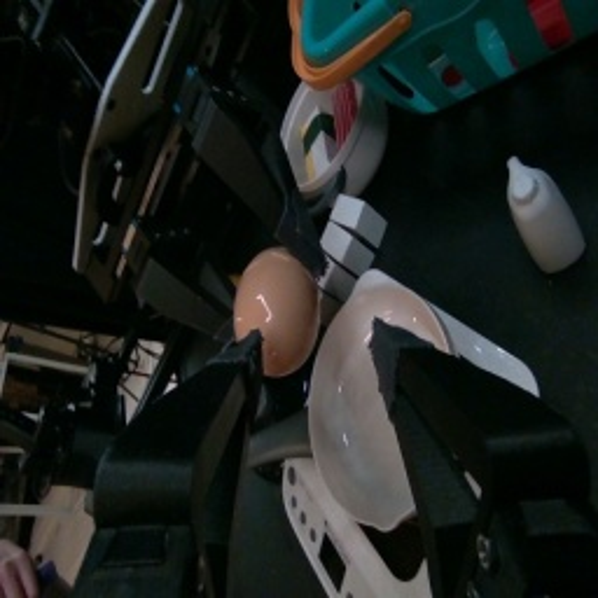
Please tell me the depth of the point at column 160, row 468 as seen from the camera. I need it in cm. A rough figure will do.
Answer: ~7 centimetres
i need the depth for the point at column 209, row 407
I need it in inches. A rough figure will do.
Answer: ~4 inches
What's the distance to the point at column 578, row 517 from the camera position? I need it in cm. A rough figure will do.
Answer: ~7 centimetres
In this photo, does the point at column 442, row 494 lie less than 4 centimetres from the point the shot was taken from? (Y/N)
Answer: N
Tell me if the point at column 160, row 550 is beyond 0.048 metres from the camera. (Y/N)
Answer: Y
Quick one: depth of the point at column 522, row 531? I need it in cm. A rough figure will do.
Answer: ~7 centimetres
